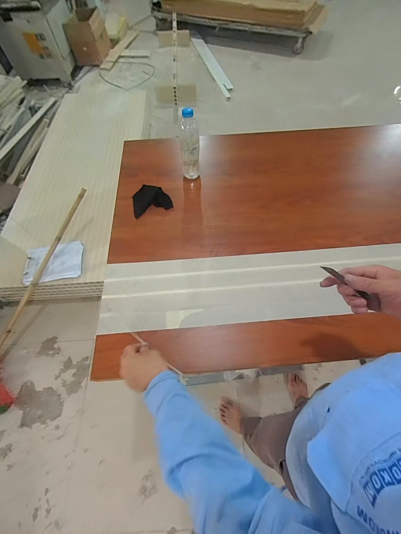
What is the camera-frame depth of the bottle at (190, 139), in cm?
74.4
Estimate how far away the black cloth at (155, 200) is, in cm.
76.1
